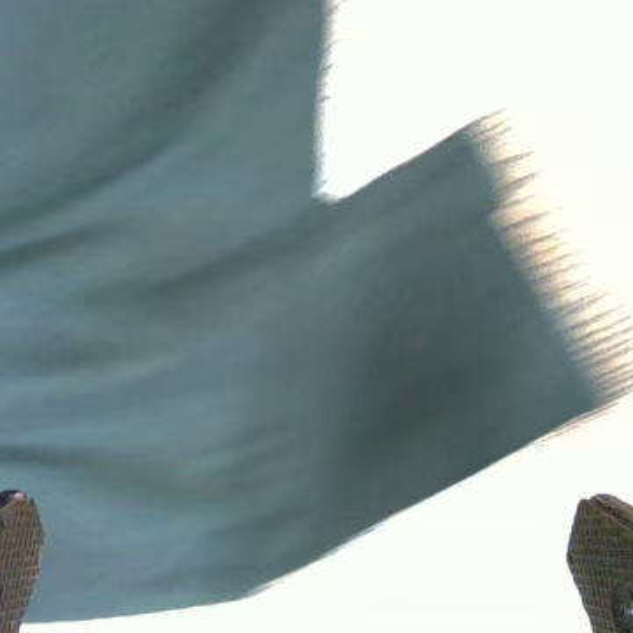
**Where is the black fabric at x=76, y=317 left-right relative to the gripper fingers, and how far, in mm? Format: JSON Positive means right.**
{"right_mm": -107}

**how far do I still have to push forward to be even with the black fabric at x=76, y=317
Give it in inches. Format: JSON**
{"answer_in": 6.6}

